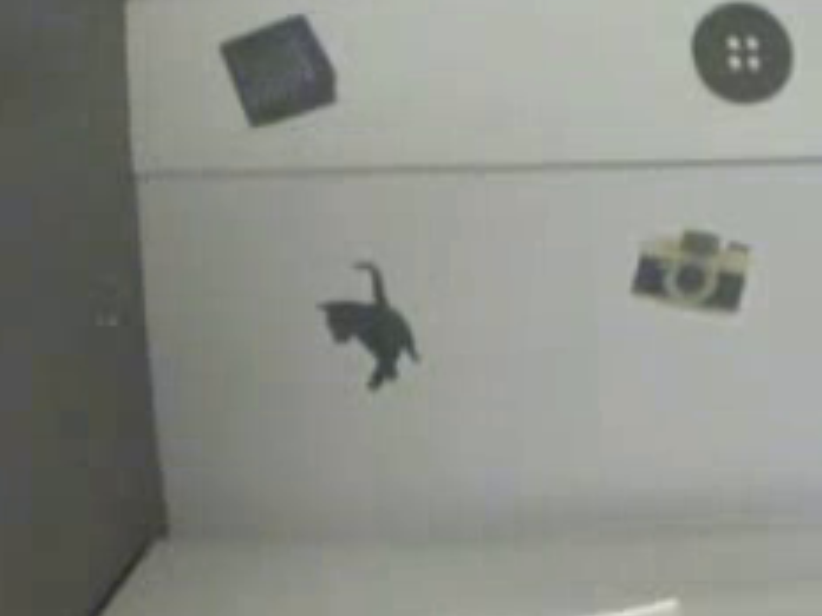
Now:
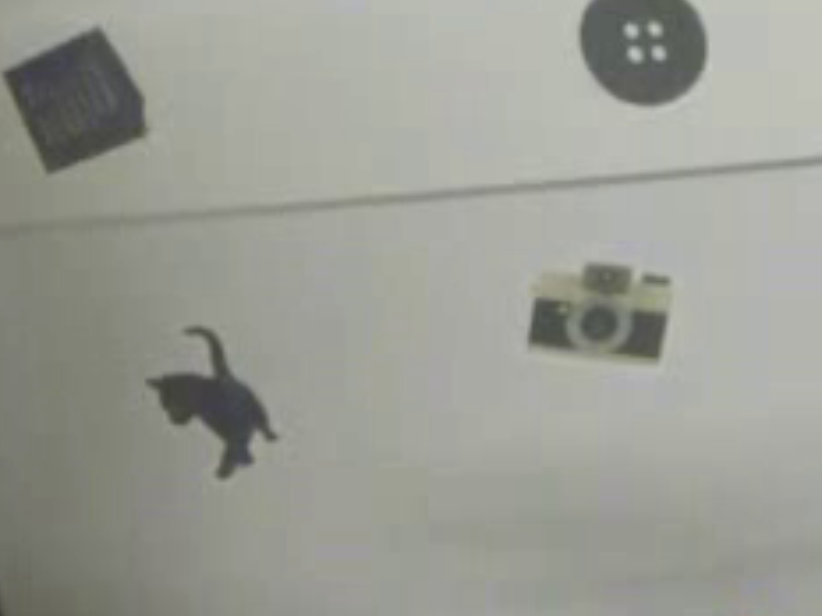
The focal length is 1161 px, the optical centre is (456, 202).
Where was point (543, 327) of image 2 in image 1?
[645, 279]
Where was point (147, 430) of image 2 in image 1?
[313, 345]
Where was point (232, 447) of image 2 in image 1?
[381, 364]
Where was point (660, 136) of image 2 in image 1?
[752, 130]
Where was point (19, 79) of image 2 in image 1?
[232, 51]
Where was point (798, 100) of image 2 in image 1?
out of view
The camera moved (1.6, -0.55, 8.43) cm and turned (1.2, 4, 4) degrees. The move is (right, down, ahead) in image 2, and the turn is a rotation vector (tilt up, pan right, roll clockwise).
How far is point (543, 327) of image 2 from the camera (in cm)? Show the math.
Match in image 1: (645, 279)
Lens distortion: too large to triangulate
Estimated depth ≈ 35.7 cm
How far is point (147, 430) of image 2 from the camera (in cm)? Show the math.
Match in image 1: (313, 345)
Lens distortion: too large to triangulate
Estimated depth ≈ 35.5 cm
